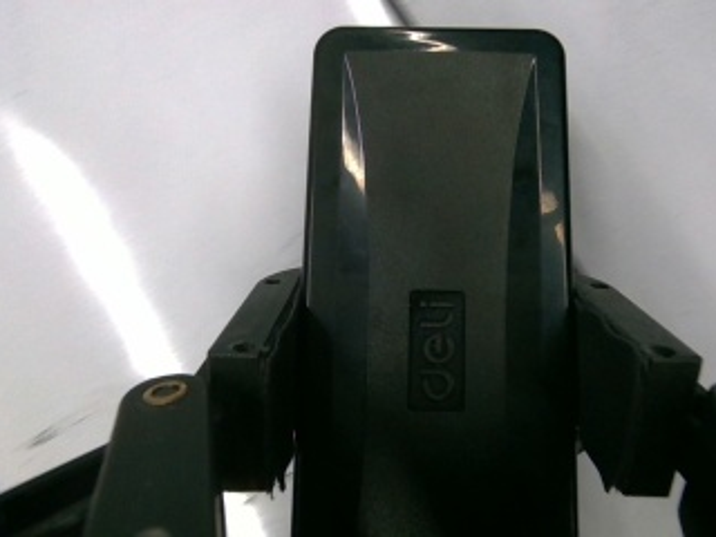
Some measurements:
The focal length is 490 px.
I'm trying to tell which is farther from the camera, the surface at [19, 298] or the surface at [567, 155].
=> the surface at [19, 298]
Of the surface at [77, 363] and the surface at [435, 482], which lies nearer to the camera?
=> the surface at [435, 482]
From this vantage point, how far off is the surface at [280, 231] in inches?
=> 4.7 in
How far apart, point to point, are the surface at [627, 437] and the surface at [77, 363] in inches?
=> 4.5 in
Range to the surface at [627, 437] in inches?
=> 2.4 in
